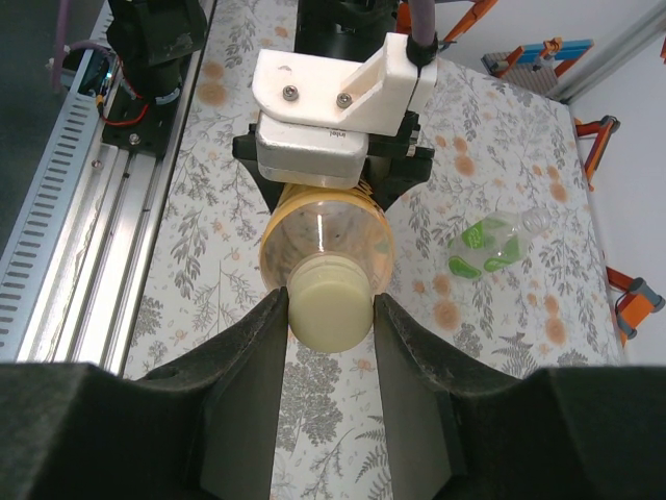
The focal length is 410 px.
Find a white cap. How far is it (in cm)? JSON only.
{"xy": [329, 285], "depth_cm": 13.6}
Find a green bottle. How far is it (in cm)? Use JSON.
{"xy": [497, 240], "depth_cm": 49.0}
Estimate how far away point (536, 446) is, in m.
0.038
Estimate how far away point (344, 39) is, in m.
0.212
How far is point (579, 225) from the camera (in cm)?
72.4
